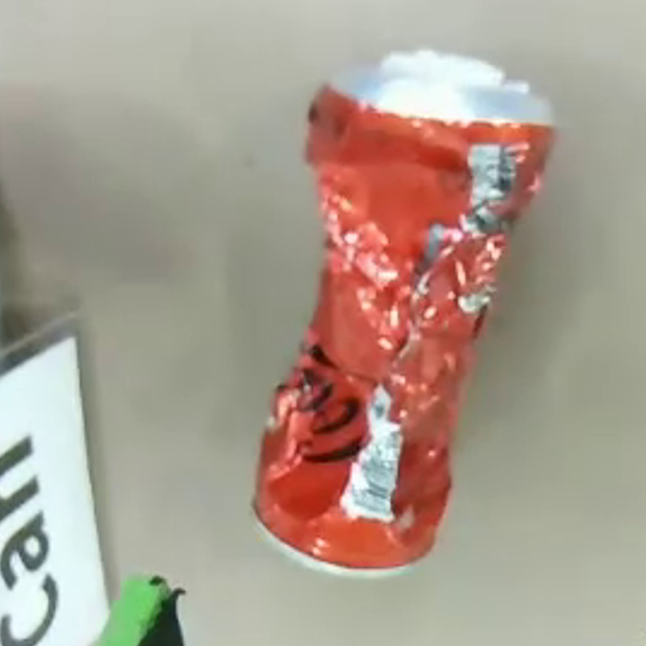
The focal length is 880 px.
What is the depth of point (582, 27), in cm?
20.5
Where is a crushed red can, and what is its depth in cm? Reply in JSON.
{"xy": [430, 145], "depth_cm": 17.5}
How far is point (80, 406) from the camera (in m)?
0.252
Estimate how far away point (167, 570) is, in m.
0.287
